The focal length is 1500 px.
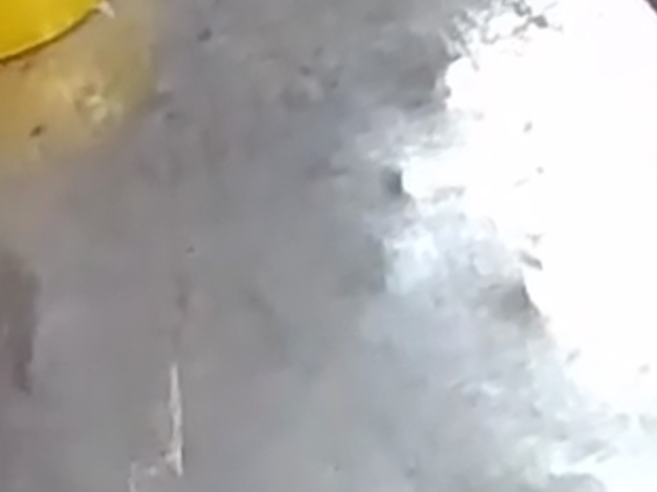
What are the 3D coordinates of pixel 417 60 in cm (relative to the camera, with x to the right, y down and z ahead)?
(2.6, -5.5, 44.3)

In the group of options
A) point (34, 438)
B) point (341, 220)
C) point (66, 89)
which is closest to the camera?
point (34, 438)

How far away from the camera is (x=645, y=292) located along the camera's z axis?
38.7cm

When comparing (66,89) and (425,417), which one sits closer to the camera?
(425,417)

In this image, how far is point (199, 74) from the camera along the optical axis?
0.444m

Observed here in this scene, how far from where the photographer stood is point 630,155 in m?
0.422

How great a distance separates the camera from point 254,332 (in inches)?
14.98

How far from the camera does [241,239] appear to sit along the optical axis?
1.305 feet

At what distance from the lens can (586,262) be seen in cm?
39.5

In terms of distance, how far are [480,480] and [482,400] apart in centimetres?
2.2

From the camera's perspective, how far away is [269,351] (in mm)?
378

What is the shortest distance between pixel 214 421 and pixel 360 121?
105mm

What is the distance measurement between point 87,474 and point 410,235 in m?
0.107

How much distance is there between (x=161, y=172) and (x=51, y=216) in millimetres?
33

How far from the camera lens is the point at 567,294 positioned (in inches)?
15.22

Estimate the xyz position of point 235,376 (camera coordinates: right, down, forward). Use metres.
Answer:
(-0.023, 0.033, 0.374)

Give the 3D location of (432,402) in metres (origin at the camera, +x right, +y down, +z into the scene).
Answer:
(0.025, 0.037, 0.367)

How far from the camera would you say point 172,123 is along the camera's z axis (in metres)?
0.431

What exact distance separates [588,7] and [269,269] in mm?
139

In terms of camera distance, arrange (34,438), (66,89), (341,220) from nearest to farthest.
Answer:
(34,438)
(341,220)
(66,89)

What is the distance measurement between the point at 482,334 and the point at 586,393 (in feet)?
0.095

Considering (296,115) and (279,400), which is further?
(296,115)
